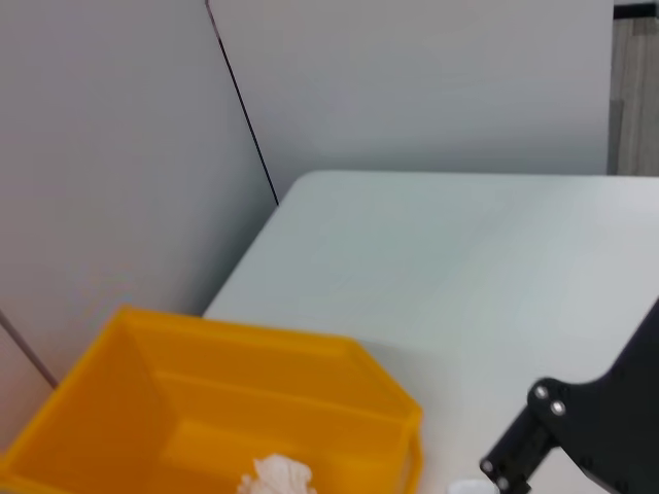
**Which has the larger depth value, the paper ball or point 261,422?**
point 261,422

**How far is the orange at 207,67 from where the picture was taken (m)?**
This photo doesn't show any orange.

**How far is it from point 55,16 over to point 122,151 (m)?**
0.118 meters

**Given point 632,122 and point 581,63, return the one closer to the camera.**
point 581,63

**distance camera the trash can at 206,400
Report lengths in m.**
0.474 meters

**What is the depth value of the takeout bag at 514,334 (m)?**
I can't tell, because I don't see any takeout bag.

